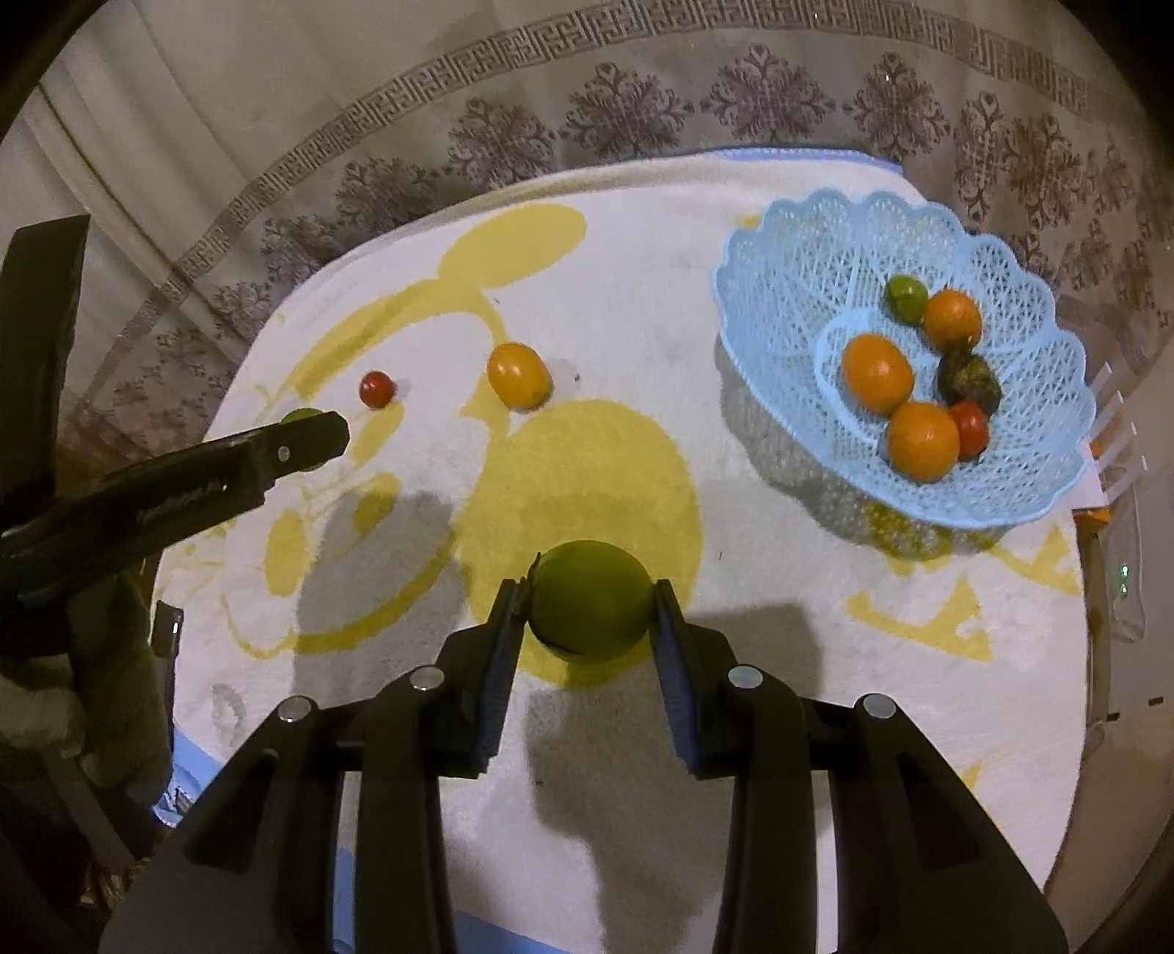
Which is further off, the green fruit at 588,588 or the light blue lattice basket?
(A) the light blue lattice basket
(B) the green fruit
(A)
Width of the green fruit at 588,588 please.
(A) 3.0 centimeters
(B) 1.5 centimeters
(A)
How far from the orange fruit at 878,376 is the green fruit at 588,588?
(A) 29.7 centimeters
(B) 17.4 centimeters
(B)
